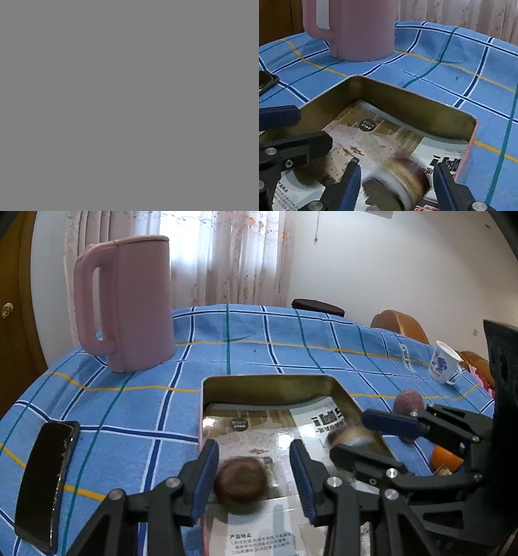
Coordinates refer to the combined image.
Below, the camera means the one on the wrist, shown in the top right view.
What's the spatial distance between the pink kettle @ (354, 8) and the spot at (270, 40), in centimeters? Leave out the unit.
80.4

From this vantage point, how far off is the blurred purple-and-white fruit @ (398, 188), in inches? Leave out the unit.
3.8

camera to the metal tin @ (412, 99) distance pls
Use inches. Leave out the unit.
8.2

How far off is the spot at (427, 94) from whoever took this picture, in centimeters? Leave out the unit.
28.2

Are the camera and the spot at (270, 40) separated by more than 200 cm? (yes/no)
No

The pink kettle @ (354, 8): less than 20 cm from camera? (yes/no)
No

